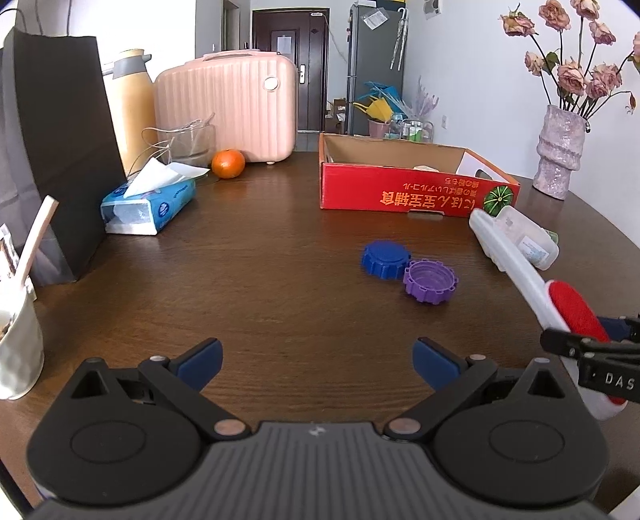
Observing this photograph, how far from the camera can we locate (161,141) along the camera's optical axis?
0.511m

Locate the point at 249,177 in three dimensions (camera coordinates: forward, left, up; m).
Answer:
(0.548, 0.132, 0.173)

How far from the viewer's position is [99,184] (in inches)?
13.56

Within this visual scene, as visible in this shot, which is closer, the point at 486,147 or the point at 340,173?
the point at 340,173

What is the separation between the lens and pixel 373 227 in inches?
15.53

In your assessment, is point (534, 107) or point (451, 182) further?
point (534, 107)

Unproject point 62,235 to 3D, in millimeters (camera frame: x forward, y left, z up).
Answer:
(254, 301, 37)

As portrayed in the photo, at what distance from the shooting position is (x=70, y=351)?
0.202 m

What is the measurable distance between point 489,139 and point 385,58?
1.923 metres

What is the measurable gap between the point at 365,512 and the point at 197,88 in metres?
0.647

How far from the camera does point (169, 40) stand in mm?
1893

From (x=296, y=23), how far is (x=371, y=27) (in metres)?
2.009

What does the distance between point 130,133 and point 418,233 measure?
2.063 ft

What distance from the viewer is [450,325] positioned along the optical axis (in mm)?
253

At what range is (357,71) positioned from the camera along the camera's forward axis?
8.424 feet

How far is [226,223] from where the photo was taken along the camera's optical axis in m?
0.396

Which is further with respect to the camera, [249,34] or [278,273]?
[249,34]

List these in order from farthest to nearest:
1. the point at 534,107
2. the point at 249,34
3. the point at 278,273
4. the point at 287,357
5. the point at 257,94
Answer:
1. the point at 249,34
2. the point at 534,107
3. the point at 257,94
4. the point at 278,273
5. the point at 287,357

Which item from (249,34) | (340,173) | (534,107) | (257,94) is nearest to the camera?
(340,173)

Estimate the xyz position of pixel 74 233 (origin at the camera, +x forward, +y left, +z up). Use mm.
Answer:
(279, 304, 42)

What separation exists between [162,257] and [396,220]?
0.316 m

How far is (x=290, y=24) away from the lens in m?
3.465

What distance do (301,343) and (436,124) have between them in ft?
7.093
